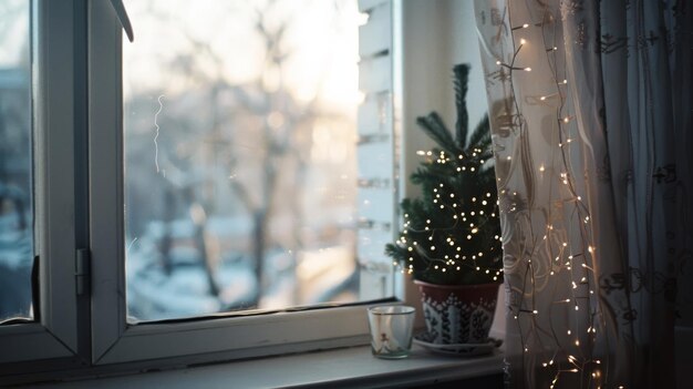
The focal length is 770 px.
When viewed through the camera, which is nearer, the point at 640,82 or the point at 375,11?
the point at 640,82

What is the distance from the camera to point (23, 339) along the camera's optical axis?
4.55ft

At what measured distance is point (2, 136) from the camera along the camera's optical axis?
4.62 feet

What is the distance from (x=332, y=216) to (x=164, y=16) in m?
0.56

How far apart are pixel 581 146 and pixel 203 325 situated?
0.81 m

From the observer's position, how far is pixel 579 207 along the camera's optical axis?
4.47 ft

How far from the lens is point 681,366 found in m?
1.38

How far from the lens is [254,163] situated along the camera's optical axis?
63.9 inches

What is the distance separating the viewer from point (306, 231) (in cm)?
168

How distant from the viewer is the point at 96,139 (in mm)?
1451

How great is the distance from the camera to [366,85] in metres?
1.78

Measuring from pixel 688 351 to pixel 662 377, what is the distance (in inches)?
3.3

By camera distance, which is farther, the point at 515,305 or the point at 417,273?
the point at 417,273

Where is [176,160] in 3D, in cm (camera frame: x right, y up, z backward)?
(-34, 7, -155)

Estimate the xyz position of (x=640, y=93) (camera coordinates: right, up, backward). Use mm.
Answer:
(538, 185, -1402)

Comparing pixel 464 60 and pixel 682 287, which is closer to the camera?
pixel 682 287

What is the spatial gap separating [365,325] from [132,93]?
708 mm

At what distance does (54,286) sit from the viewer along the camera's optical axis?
55.7 inches

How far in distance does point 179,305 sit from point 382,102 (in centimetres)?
66

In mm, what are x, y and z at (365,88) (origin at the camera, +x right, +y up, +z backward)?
(45, 246, -1775)

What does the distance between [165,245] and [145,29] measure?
430 millimetres
